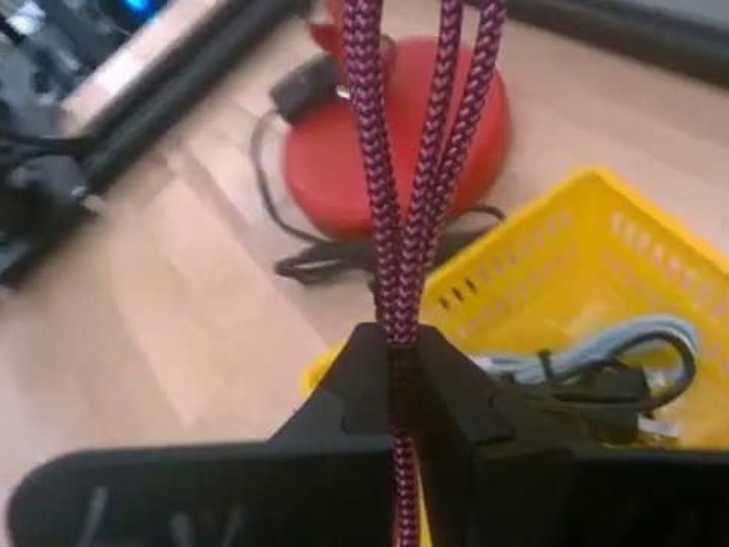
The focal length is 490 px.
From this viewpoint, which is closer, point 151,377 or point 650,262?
point 650,262

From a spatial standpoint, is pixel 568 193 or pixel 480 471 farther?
pixel 568 193

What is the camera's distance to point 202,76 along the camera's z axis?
0.429 meters

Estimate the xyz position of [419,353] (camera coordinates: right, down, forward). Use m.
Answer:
(0.010, 0.014, 0.086)

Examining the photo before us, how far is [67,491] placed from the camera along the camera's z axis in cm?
3.6

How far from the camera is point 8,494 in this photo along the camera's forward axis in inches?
12.14

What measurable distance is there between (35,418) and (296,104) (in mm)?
275

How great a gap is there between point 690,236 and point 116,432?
0.315m

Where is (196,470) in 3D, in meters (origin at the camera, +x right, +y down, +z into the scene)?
(-0.012, 0.014, 0.035)

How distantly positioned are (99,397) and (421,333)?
0.973 feet

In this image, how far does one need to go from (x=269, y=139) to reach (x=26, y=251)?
0.219 m

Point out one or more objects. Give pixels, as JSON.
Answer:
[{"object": "maroon cord", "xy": [432, 137]}, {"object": "grey cable", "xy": [612, 338]}]

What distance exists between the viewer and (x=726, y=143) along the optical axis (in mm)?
242

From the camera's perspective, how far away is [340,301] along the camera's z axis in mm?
283

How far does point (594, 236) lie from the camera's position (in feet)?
0.704

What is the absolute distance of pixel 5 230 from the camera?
39.4 cm

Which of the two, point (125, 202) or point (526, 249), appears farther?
point (125, 202)

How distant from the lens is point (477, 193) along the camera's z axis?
0.272 meters
